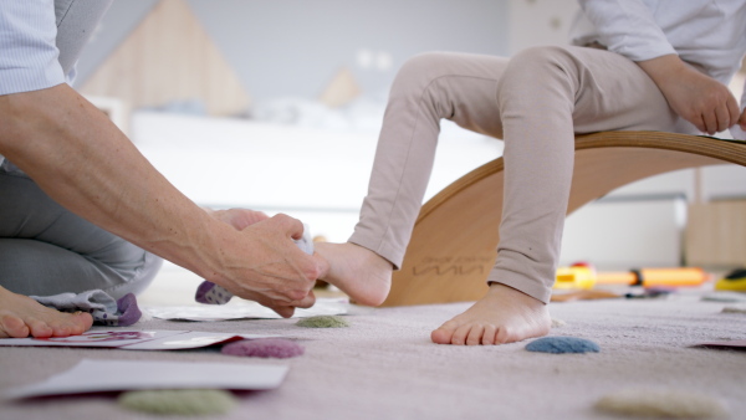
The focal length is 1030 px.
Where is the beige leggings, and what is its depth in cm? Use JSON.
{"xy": [526, 131], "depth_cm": 120.8}
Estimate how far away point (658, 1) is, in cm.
140.5
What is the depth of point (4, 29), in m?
1.00
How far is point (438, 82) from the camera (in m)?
1.42
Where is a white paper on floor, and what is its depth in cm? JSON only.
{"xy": [245, 311], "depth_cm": 145.8}
